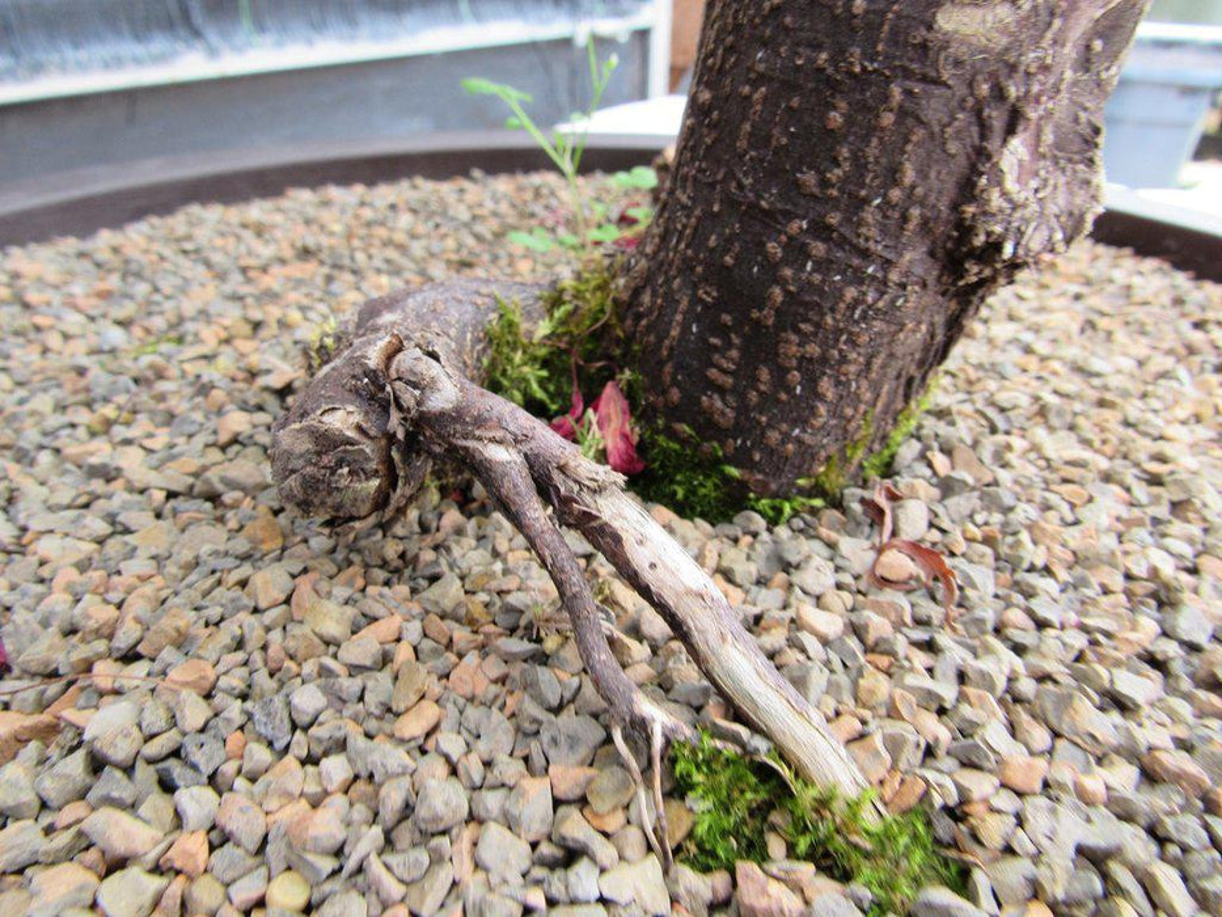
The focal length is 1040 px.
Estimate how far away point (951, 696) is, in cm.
11.5
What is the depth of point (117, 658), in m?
0.118
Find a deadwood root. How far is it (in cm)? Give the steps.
Pixel: (538, 493)
Edge pixels: (345, 351), (858, 791)
Apparent size = sqrt((858 - 345)^2 + (791 - 351)^2) = 676 px
Real size: about 7.5 cm
Depth = focal length * real size / apparent size = 1040 * 7.5 / 676 = 11.5 cm
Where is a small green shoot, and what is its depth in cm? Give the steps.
Pixel: (570, 165)
Edge pixels: (512, 87), (604, 241)
Apparent size = sqrt((604 - 512)^2 + (241 - 87)^2) = 179 px
Real size: about 3.5 cm
Depth = focal length * real size / apparent size = 1040 * 3.5 / 179 = 20.3 cm
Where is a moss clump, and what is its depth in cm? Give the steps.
Pixel: (666, 455)
Edge pixels: (493, 325), (834, 498)
Apparent size = sqrt((834 - 493)^2 + (498 - 325)^2) = 382 px
Real size: about 5.4 cm
Depth = focal length * real size / apparent size = 1040 * 5.4 / 382 = 14.7 cm
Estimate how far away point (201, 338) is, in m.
0.175
